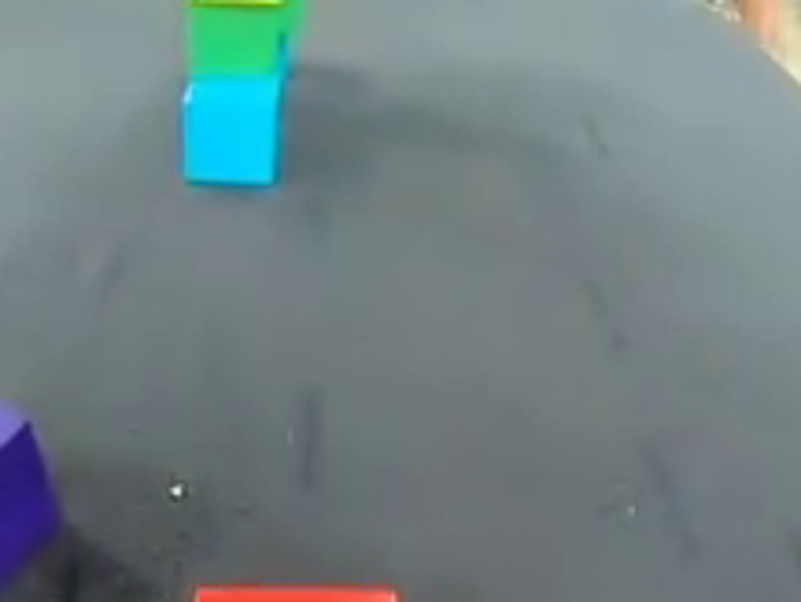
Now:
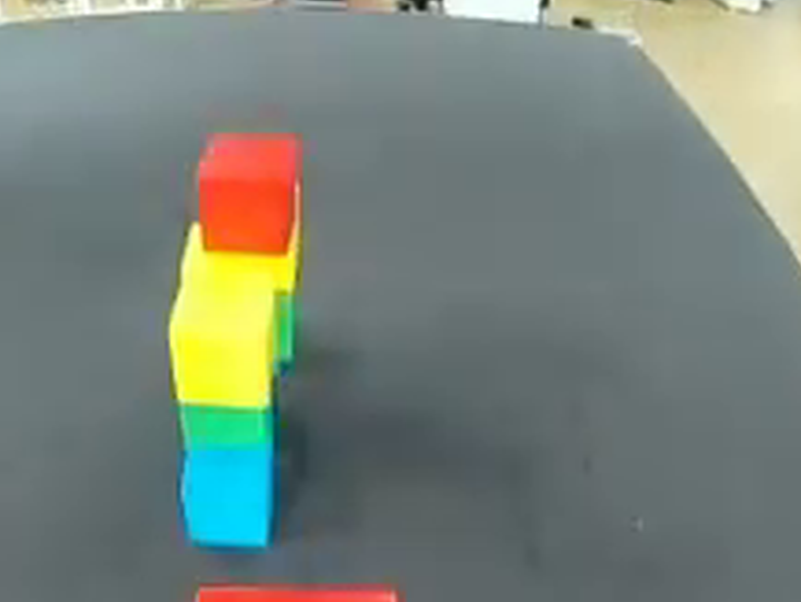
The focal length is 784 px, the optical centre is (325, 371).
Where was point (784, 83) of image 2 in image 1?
hidden
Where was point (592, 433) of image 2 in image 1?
[609, 149]
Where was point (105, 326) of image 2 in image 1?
[105, 64]
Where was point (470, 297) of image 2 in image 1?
[475, 58]
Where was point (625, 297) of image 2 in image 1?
[629, 75]
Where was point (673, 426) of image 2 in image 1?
[690, 156]
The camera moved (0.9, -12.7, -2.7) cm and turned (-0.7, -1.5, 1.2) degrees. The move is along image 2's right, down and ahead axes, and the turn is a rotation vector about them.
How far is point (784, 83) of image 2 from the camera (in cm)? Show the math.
Match in image 1: hidden, so can't triangulate
Depth ~ 271.0 cm
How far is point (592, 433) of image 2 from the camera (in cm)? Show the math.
Match in image 1: (609, 149)
Lens distortion: too large to triangulate
Depth ~ 32.7 cm
